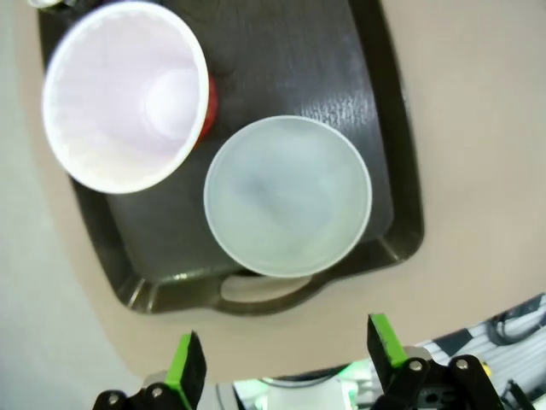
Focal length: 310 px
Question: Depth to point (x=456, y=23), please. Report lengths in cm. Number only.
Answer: 22.2

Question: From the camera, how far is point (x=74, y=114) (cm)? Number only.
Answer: 15.6

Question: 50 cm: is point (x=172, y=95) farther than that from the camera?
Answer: no

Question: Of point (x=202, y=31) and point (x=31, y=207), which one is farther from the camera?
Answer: point (x=31, y=207)

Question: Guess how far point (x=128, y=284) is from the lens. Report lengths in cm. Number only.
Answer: 27.5

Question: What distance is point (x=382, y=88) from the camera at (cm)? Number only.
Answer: 22.3

